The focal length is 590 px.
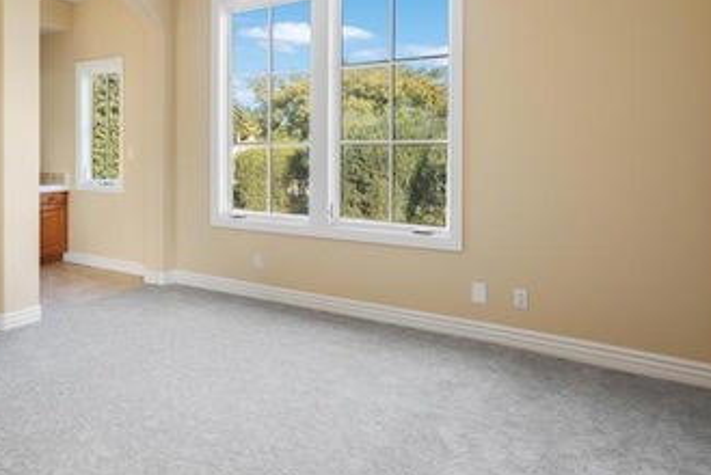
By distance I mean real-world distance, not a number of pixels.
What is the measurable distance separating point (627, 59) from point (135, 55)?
4.18 meters

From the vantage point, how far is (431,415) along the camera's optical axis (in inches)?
115

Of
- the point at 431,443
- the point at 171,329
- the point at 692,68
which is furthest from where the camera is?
the point at 171,329

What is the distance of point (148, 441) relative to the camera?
247cm

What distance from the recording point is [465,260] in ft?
13.1

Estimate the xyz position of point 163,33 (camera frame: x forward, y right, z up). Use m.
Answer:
(4.74, -1.67, 1.77)

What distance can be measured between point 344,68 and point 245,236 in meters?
1.57

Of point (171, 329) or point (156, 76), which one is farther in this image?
point (156, 76)

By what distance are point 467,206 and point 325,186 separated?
106 centimetres

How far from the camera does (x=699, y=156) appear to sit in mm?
3305

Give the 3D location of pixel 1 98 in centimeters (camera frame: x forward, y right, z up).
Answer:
(348, -234, 91)

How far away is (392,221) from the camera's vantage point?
4.30 m

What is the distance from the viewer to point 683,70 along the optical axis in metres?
3.27

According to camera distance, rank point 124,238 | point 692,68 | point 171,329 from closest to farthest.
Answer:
point 692,68, point 171,329, point 124,238

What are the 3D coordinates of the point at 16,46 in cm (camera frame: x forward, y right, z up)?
(351, -228, 128)

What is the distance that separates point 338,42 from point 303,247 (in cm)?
156

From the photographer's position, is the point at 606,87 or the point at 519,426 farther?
the point at 606,87

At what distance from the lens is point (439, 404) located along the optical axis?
3.04 metres

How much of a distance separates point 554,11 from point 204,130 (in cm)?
278

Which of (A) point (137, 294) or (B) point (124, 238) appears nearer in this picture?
(A) point (137, 294)

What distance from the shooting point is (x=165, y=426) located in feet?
8.57

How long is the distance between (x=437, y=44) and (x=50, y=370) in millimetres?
3090

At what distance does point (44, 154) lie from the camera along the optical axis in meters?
6.10
